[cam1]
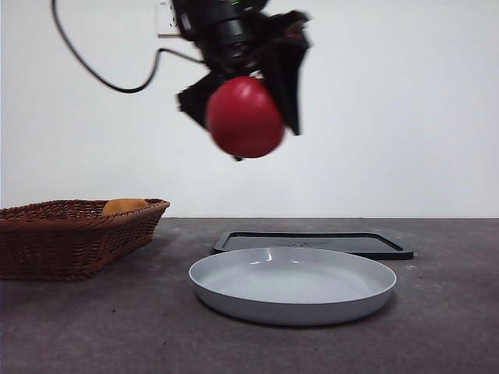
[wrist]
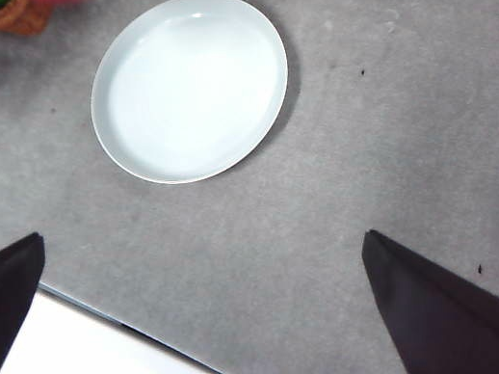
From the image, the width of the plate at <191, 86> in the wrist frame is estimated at 186 mm.
